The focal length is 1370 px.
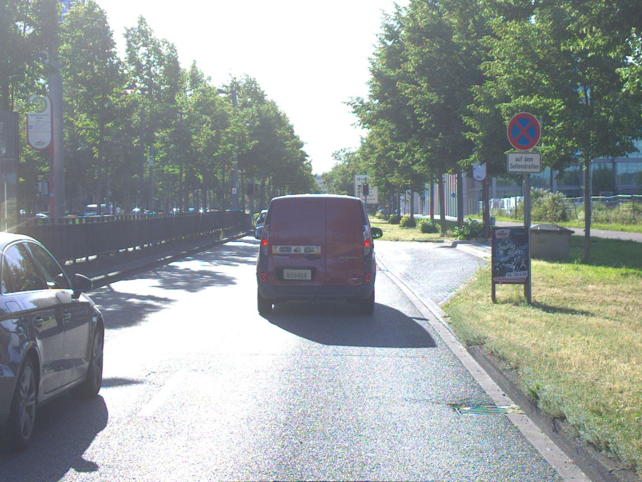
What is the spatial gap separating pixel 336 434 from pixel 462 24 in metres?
43.4

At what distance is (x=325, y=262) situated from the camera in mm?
19369

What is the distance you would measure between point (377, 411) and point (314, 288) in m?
8.50

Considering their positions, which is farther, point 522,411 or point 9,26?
point 9,26

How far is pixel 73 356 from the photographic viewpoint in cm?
984

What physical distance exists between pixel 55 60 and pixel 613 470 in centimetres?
1819

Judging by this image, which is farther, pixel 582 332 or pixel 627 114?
pixel 627 114

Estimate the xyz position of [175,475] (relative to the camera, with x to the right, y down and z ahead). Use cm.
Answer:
(-85, 137, 810)

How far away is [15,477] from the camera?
7.97m

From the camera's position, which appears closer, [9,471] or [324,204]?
[9,471]

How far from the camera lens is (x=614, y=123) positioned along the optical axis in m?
32.0

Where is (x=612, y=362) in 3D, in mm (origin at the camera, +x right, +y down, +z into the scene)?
(2648, 1094, 12497)

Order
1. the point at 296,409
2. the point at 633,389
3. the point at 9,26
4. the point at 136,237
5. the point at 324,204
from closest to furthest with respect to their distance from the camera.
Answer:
the point at 633,389 → the point at 296,409 → the point at 324,204 → the point at 9,26 → the point at 136,237

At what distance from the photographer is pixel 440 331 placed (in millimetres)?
17607

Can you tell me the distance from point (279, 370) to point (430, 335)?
4096mm

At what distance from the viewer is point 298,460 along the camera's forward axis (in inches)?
342

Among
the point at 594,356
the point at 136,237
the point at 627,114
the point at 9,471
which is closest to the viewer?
the point at 9,471

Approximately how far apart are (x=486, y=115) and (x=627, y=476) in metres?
46.2

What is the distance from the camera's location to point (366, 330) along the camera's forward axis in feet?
58.2

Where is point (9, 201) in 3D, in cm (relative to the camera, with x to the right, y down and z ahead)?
(-487, -61, 2154)

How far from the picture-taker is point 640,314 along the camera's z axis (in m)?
18.7

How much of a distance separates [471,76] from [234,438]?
4367 centimetres

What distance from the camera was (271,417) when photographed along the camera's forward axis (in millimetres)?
10442
